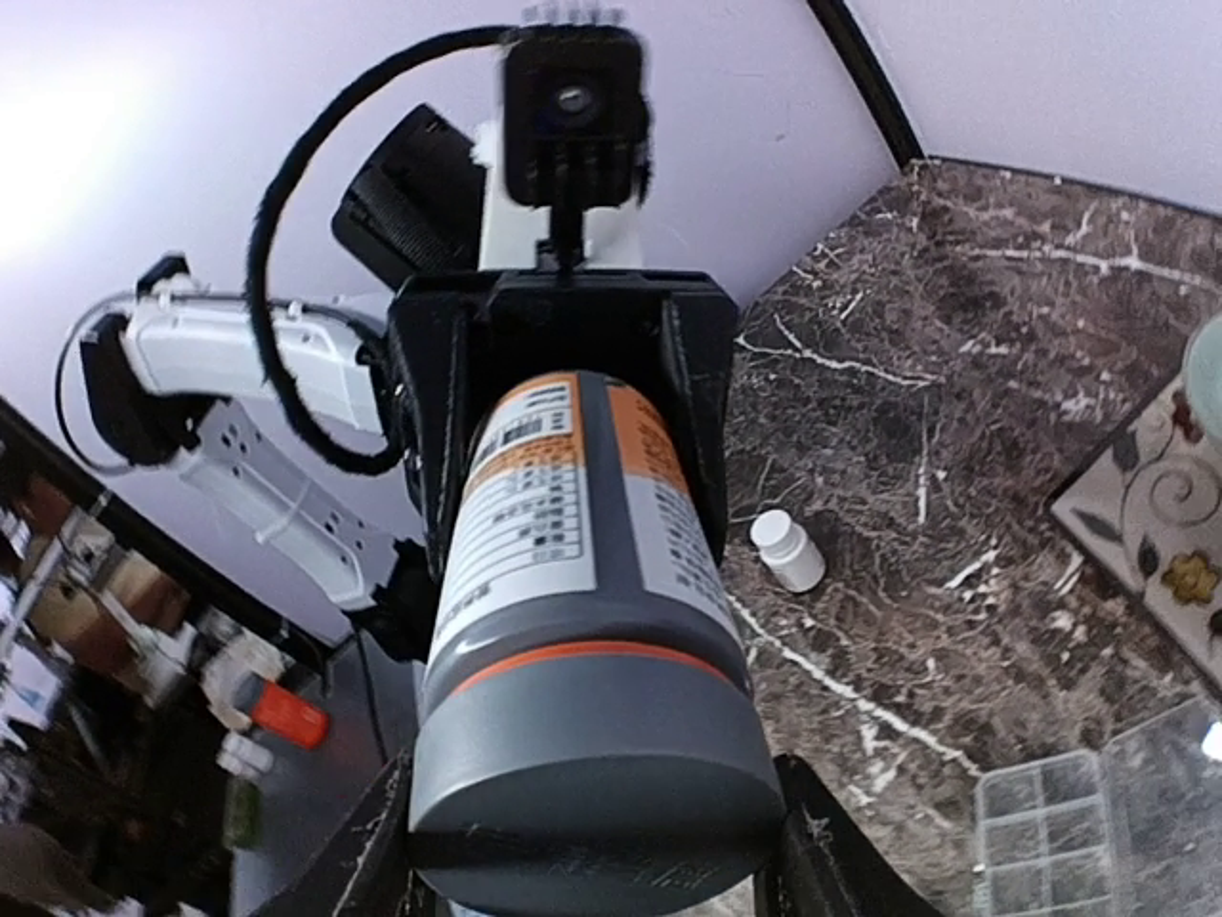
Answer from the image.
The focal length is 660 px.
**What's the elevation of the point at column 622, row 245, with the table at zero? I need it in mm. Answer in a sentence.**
It's 300 millimeters up.

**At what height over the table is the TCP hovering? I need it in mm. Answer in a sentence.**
The drop is 287 millimeters.

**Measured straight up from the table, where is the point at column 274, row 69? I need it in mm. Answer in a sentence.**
Its height is 517 millimeters.

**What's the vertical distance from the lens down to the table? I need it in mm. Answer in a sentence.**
The camera is at 368 millimeters.

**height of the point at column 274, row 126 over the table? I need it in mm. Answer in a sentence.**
Its height is 473 millimeters.

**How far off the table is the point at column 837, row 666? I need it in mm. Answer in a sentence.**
It's 0 millimeters up.

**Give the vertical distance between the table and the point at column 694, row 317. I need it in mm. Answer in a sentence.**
Its height is 284 millimeters.

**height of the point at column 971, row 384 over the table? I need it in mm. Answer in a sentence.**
Its height is 0 millimeters.

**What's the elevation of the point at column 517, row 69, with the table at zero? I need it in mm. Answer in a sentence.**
It's 364 millimeters up.

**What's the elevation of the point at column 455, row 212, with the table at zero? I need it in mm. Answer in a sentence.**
Its height is 333 millimeters.

